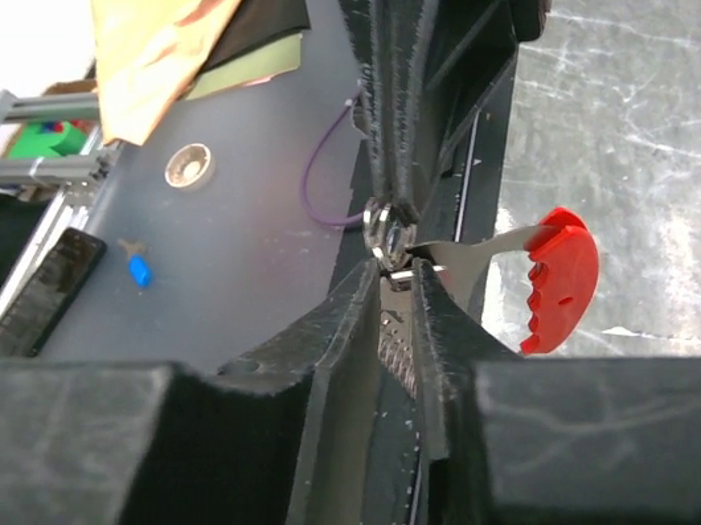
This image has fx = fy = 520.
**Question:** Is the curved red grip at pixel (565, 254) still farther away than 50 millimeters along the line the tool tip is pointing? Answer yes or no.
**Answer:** No.

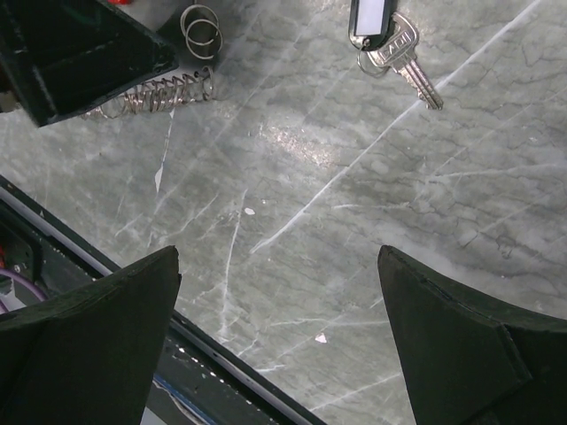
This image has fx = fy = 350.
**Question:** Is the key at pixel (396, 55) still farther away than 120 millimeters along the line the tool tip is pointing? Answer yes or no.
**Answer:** No.

